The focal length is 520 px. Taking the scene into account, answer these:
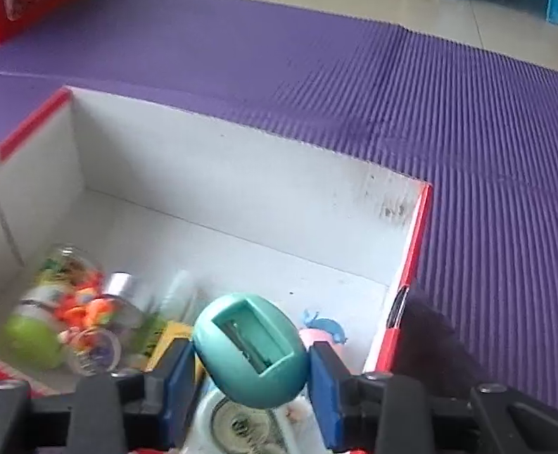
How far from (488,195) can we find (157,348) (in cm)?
38.1

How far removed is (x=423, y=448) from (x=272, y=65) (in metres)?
0.694

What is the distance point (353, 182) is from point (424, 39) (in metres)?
0.641

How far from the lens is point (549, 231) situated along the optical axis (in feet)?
1.602

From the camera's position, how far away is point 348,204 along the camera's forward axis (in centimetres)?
34.9

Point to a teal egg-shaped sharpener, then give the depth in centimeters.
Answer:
(251, 351), 13.8 centimeters

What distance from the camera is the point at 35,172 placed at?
0.356 meters

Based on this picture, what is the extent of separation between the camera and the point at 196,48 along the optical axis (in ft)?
2.436

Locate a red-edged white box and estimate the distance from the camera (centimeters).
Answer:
[68, 172], 40.2 centimeters

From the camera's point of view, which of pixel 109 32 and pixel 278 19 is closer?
pixel 109 32

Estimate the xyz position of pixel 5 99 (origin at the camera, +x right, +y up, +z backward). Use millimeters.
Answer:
(-353, 166, -602)

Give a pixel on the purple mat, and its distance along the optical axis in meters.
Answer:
(547, 143), 0.626 meters

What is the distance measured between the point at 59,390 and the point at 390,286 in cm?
24.6

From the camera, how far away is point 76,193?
423 millimetres

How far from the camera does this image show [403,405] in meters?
0.084

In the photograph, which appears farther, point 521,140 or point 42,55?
point 42,55

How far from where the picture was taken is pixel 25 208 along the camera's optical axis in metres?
0.357

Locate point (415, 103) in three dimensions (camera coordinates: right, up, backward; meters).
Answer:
(0.182, 0.164, -0.667)

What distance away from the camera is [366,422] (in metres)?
0.094

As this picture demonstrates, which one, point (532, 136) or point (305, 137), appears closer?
point (305, 137)
